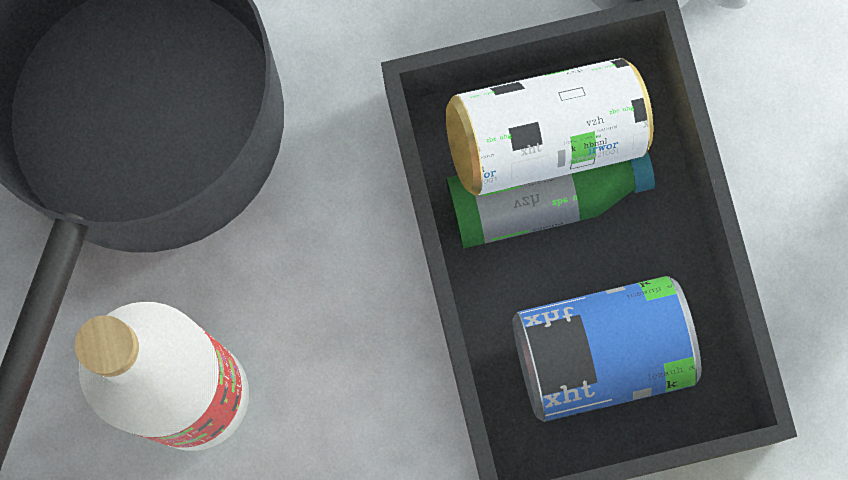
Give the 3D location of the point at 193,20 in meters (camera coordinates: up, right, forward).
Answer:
(0.155, -0.163, 1.227)

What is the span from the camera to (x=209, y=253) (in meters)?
1.20

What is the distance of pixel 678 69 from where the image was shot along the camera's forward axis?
3.763 feet

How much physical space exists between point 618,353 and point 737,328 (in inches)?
3.90

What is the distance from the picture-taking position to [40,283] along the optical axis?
3.530 ft

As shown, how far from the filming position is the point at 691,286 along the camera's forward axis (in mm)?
1187

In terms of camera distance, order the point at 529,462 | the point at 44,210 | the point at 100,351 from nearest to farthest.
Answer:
the point at 100,351 < the point at 44,210 < the point at 529,462

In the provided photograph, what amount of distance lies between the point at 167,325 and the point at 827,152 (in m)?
0.49

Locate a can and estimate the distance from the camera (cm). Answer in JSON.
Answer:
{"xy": [607, 348], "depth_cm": 110.7}

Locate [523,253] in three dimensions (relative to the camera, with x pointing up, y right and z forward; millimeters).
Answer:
(-9, 68, 1194)

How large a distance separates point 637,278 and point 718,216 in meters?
0.09

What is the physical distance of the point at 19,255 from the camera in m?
1.20

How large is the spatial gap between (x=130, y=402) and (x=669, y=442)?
0.39 metres

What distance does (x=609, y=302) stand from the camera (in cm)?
112.3

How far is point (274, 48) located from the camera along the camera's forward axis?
4.022 feet

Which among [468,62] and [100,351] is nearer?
[100,351]

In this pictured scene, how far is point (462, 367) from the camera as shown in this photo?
110.9 cm

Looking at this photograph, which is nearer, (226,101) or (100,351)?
(100,351)
